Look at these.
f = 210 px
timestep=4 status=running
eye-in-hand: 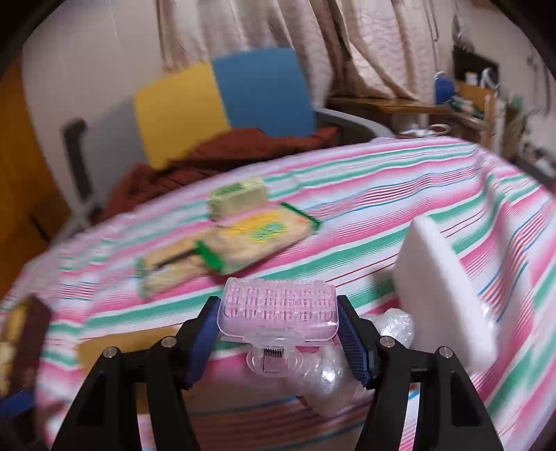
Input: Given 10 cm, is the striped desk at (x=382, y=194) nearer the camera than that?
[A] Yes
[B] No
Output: [B]
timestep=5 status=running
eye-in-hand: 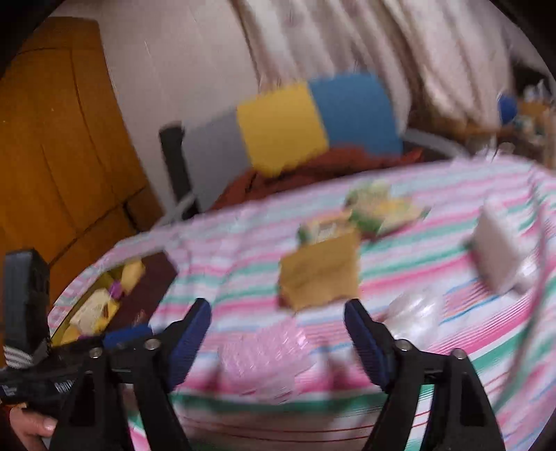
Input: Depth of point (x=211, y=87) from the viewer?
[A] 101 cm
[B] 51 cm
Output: [A]
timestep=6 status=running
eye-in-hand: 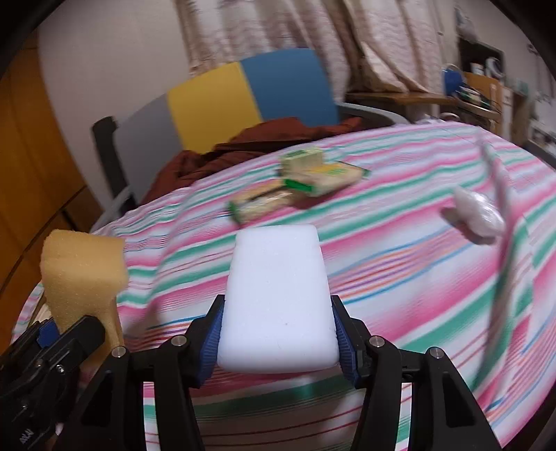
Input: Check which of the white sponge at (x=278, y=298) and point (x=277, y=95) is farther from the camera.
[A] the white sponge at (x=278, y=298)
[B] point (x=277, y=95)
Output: [B]
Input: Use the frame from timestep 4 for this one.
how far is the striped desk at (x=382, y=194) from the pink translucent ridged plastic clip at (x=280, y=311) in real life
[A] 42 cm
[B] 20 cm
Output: [B]
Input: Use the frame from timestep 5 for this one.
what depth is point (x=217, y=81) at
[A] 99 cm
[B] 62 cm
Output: [A]
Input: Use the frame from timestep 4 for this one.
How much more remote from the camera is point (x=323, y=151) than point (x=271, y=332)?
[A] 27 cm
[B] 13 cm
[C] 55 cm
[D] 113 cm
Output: [A]
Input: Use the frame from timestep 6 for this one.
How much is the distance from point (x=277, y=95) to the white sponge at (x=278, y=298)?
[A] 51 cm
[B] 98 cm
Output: [B]
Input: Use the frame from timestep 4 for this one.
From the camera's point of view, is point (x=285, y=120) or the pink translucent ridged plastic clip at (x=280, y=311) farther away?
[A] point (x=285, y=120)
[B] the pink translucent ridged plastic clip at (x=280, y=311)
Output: [A]
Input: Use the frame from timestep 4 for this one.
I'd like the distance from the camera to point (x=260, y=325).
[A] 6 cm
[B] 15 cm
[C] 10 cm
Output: [C]
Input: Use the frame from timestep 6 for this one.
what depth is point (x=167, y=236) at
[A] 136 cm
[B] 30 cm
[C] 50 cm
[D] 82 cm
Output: [B]
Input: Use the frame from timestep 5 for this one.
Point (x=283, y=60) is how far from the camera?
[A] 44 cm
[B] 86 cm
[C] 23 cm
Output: [B]
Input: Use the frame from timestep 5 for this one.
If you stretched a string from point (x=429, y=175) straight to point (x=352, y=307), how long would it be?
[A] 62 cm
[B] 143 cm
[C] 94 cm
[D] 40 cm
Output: [D]
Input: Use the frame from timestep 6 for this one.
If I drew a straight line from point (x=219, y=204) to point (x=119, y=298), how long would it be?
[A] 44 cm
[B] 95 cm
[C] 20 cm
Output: [C]
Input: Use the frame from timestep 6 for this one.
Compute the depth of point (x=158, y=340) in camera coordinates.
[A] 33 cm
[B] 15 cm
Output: [B]
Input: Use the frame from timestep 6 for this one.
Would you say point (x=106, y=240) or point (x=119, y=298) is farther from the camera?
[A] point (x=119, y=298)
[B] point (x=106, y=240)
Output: [A]
